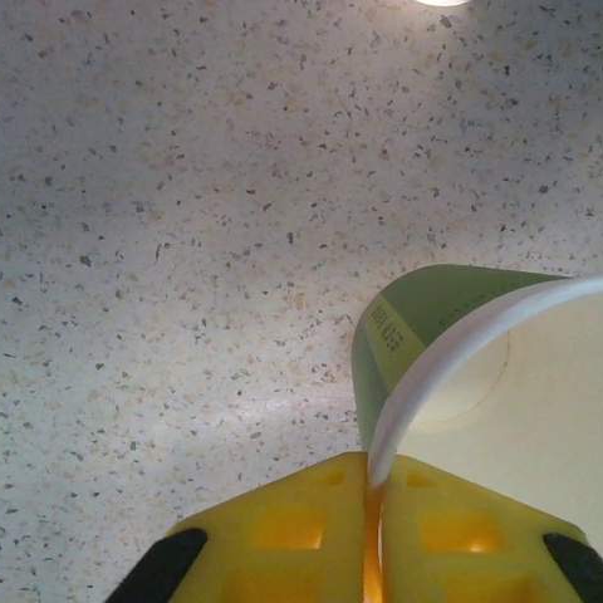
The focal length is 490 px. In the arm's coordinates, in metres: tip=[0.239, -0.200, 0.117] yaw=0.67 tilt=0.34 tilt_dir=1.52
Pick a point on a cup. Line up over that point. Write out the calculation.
Cup: at (602, 401)
Where the gripper would land: (314, 329)
Gap right in the picture ≈ 0.069 m
Gap up in the picture ≈ -0.003 m
Picture right, in the arm's axes = (cos(yaw), sin(yaw)) = (cos(0.67), sin(0.67)) = (0.784, 0.621)
Picture up, in the arm's axes = (-sin(yaw), cos(yaw)) = (-0.621, 0.784)
Move = gap right · picture right + gap up · picture up = 0.069 · (0.784, 0.621) + (-0.003) · (-0.621, 0.784) = (0.056, 0.040) m
New position = tip + move = (0.239, -0.200) + (0.056, 0.040) = (0.295, -0.160) m
Length of the move = √(0.056² + 0.040²) = 0.069 m
Already lined up (within 0.02 m)? 0.069 ≥ 0.02, so no
